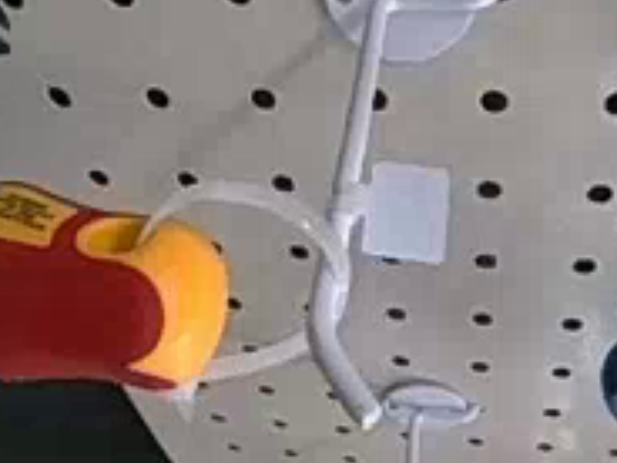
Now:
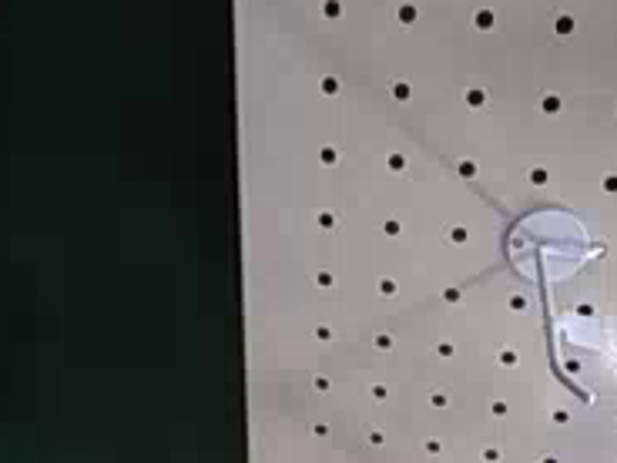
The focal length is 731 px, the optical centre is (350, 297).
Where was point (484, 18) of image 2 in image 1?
out of view
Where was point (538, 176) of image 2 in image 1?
out of view
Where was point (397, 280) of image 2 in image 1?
[166, 85]
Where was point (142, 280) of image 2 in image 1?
out of view
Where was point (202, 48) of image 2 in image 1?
out of view
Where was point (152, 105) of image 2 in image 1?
out of view
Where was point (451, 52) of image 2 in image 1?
out of view
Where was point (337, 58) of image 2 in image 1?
out of view
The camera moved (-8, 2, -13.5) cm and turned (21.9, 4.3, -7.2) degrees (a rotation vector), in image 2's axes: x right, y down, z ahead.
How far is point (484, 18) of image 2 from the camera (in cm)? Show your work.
In image 1: out of view, so can't triangulate
Depth ≈ 27.0 cm
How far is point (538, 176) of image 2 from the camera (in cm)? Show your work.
In image 1: out of view, so can't triangulate
Depth ≈ 29.2 cm
